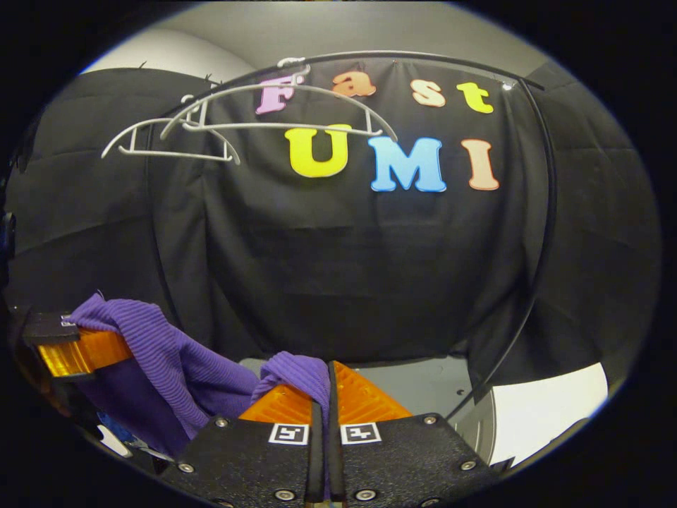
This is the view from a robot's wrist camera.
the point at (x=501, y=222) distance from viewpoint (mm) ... 835
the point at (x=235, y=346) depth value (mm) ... 1132
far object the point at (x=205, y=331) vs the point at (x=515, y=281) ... point at (x=205, y=331)
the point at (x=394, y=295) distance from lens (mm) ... 1015
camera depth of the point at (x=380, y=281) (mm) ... 1010
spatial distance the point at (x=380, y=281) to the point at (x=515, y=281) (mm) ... 685
